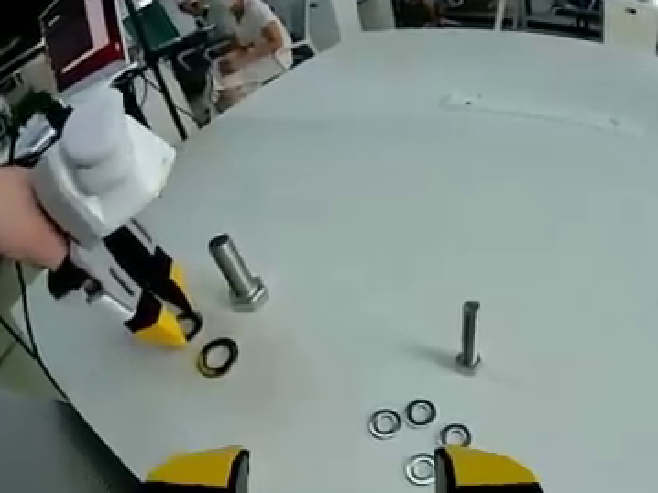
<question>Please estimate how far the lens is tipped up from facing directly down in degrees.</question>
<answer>51</answer>
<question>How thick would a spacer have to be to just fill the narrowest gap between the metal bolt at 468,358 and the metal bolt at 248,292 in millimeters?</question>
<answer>160</answer>
